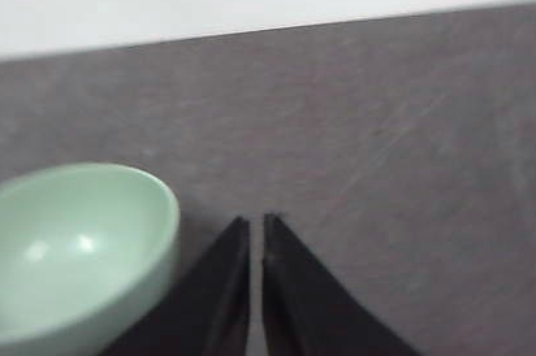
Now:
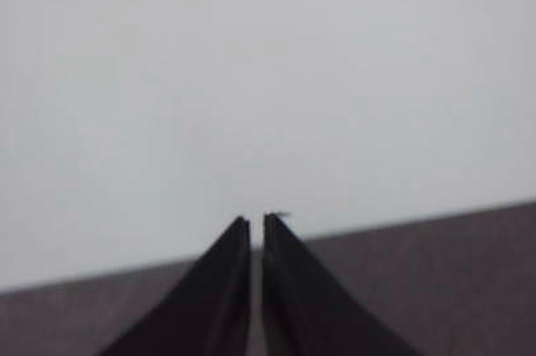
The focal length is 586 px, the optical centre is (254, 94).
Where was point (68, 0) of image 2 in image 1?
out of view
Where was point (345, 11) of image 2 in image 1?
out of view
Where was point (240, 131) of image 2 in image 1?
out of view
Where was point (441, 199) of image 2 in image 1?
out of view
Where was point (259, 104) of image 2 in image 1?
out of view
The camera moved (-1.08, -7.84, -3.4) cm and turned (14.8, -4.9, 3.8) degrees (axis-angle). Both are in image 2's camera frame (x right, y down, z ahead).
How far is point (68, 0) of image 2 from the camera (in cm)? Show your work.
Same point in image 1: out of view, so can't triangulate
Estimated depth ≈ 74.3 cm
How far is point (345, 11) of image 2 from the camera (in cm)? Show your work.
Same point in image 1: out of view, so can't triangulate
Estimated depth ≈ 72.3 cm
